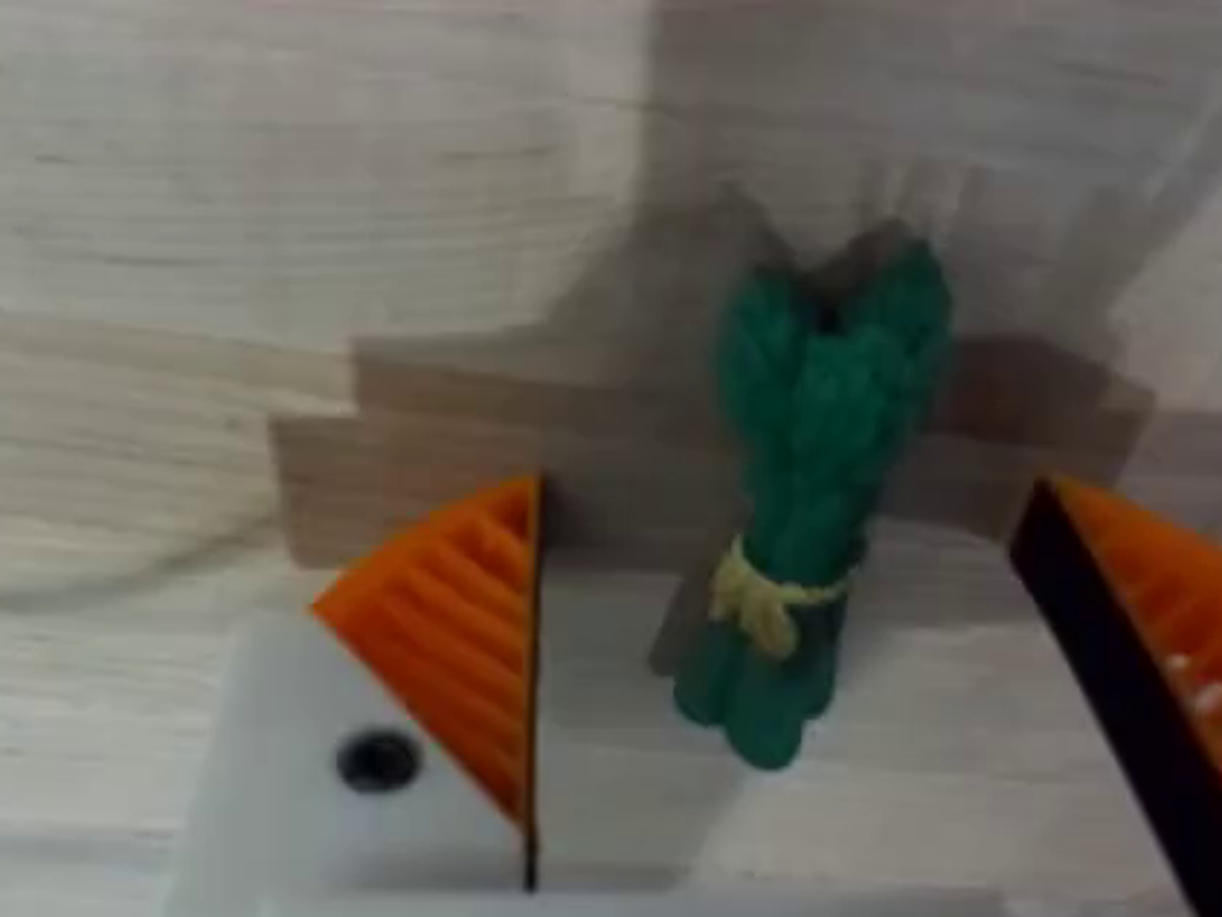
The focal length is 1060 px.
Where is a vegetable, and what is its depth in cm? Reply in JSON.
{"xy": [808, 503], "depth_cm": 17.3}
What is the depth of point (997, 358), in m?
0.17
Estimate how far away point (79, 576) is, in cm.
18.8
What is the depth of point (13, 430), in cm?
17.3
